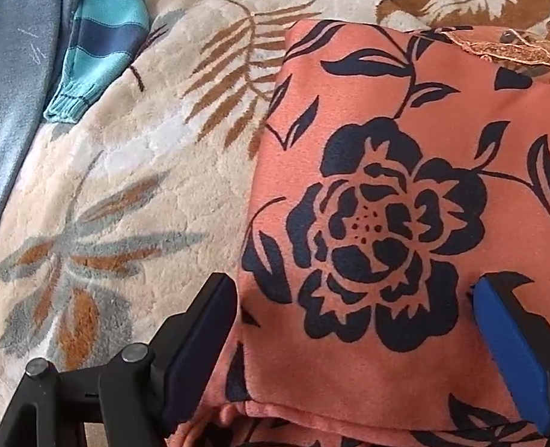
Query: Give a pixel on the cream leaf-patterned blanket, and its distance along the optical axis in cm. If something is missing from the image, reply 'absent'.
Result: 162,152, 21 centimetres
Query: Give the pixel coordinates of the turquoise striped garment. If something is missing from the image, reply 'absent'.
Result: 105,26
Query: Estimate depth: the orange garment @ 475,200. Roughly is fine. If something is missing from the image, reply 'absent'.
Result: about 11 centimetres
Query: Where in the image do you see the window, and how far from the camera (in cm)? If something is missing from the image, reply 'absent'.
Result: absent
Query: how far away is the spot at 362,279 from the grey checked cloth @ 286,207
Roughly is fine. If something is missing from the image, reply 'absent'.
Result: absent
